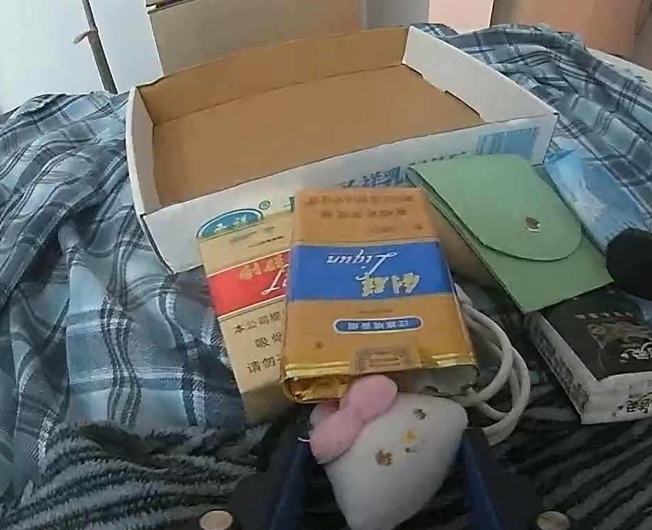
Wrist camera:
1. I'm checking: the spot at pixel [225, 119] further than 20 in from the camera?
no
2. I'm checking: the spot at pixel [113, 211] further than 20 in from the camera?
no
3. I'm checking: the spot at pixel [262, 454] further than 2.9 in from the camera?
yes
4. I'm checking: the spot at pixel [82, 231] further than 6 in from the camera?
yes
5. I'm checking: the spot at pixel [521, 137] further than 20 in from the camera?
no
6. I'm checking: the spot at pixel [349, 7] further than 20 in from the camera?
yes
